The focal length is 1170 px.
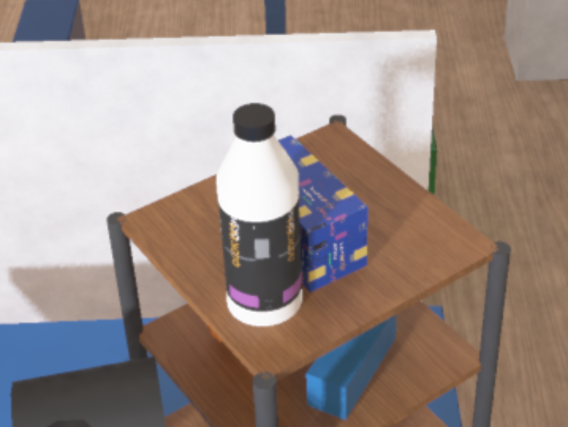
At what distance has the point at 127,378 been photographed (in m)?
0.928

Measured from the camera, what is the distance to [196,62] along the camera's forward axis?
1569mm

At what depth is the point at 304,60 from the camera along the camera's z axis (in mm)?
1569

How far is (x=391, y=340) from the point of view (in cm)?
108.3

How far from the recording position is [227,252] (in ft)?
2.917

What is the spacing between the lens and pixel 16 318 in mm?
1880

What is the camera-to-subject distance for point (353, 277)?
0.958m

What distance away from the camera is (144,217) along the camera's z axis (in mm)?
1023

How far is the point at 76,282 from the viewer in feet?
6.006

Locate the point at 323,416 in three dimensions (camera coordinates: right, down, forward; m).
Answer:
(0.035, 0.176, 1.028)

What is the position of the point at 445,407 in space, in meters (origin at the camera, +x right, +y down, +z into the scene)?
(0.191, 0.230, 1.395)
